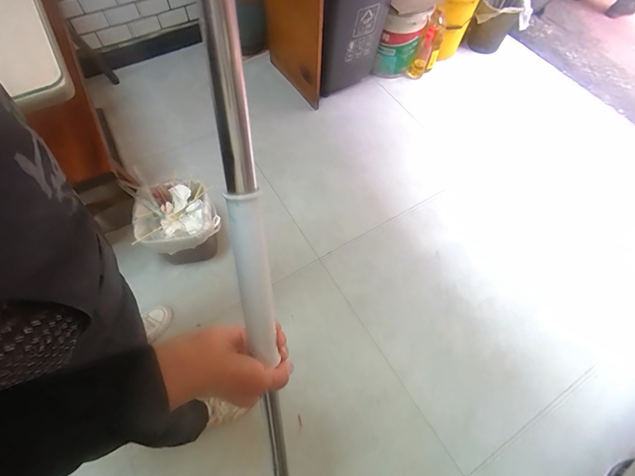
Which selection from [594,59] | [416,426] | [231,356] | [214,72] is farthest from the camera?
[594,59]

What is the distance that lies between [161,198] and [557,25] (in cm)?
240.5

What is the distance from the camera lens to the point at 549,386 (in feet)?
3.58

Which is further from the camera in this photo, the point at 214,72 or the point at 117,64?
the point at 117,64

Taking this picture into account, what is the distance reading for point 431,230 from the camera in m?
1.36

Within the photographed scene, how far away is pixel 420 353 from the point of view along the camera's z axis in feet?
3.66

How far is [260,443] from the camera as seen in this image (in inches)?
41.58

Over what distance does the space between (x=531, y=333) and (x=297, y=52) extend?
4.819ft

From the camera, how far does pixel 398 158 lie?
1546 millimetres

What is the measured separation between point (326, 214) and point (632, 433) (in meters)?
1.22

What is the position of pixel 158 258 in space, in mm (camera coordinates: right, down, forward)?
(-576, 74, 1197)

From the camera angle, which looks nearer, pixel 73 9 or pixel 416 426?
pixel 416 426

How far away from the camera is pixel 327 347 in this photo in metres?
1.11

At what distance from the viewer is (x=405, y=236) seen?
1335 mm

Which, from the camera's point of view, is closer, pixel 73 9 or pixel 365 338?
pixel 365 338

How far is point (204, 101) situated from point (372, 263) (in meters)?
1.28

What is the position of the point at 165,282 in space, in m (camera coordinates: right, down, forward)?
(-0.539, 0.160, 1.170)

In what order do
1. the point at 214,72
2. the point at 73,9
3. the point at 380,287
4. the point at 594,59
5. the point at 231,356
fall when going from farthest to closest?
the point at 594,59, the point at 73,9, the point at 380,287, the point at 231,356, the point at 214,72

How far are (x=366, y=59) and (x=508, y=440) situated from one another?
63.81 inches

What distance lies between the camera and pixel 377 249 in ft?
4.24

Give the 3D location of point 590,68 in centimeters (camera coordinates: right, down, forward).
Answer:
(160.1, -99.0, 194.4)

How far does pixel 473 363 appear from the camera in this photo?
43.71 inches

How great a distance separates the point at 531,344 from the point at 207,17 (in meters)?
1.33
